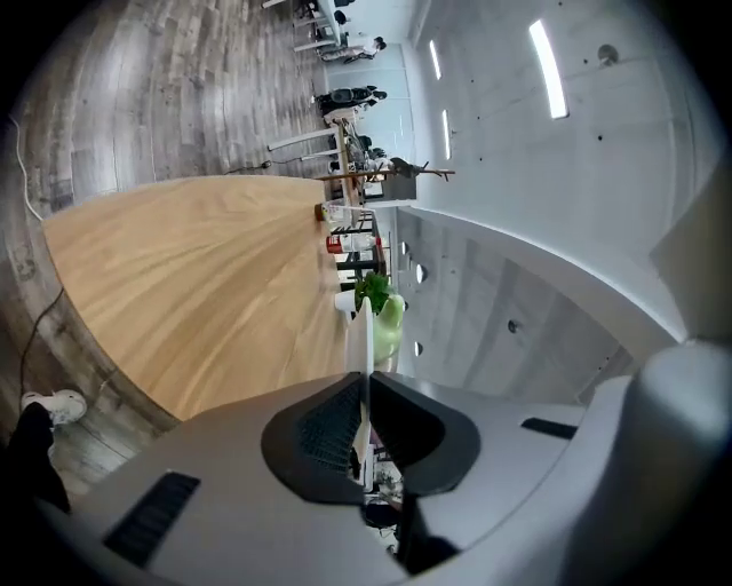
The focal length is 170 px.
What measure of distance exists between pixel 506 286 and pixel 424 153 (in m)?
4.159

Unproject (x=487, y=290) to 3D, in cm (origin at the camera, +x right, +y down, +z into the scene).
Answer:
(285.6, -2.5, 355.1)

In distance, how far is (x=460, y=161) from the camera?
378.5 cm

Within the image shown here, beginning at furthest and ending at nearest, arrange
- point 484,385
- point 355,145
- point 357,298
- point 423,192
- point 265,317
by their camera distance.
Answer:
1. point 423,192
2. point 484,385
3. point 355,145
4. point 357,298
5. point 265,317

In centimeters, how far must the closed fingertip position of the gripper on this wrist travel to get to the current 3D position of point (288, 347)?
30.2

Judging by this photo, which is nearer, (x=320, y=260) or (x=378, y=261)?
(x=320, y=260)

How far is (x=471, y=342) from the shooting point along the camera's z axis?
433.7 centimetres

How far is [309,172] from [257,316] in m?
3.005

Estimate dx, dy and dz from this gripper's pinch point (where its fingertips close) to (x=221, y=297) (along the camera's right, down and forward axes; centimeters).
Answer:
(-19.2, -4.6, 7.2)

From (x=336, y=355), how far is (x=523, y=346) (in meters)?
3.524

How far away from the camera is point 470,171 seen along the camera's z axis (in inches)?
136.78

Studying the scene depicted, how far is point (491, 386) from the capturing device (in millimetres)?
3312

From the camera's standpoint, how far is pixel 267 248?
11.41 inches

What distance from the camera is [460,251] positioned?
4.595m

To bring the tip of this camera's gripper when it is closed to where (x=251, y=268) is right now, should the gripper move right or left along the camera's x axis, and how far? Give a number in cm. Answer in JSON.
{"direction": "left", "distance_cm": 19.0}

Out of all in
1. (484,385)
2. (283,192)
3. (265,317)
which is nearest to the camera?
(265,317)

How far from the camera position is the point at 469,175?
356.7 cm

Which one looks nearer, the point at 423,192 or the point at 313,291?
the point at 313,291

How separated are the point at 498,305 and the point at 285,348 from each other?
4176 mm

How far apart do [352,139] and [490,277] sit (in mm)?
3802

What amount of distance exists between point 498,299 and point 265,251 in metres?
4.202

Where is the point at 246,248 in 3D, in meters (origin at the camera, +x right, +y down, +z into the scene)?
(-0.185, -0.066, 0.233)

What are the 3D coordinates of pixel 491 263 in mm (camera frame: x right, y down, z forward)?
(2788, -610, 3322)

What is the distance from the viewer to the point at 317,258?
57.6 centimetres

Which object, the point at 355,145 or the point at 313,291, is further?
the point at 355,145

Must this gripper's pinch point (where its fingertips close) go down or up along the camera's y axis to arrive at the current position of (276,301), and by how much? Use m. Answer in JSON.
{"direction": "up", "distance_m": 0.033}

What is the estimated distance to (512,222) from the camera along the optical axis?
2.537 metres
